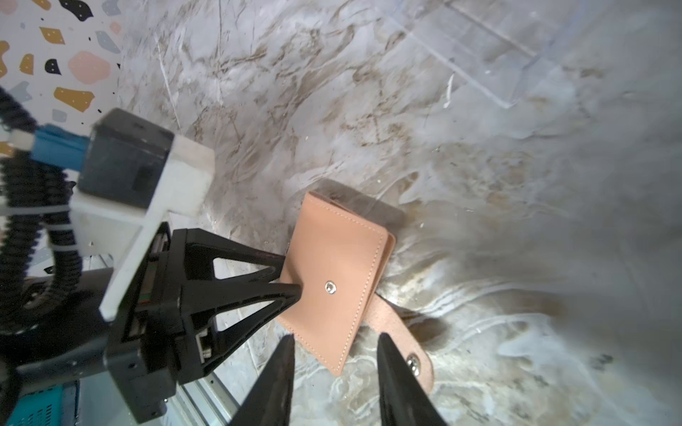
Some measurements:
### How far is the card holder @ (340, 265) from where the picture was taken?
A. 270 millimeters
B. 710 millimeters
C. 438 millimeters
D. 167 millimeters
D. 167 millimeters

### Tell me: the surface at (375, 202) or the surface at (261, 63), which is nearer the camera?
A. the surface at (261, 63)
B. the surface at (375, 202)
B. the surface at (375, 202)

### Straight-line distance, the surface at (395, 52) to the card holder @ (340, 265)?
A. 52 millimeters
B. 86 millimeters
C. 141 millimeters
C. 141 millimeters

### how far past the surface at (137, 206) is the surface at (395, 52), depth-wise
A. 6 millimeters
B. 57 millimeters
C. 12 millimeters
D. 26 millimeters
B. 57 millimeters

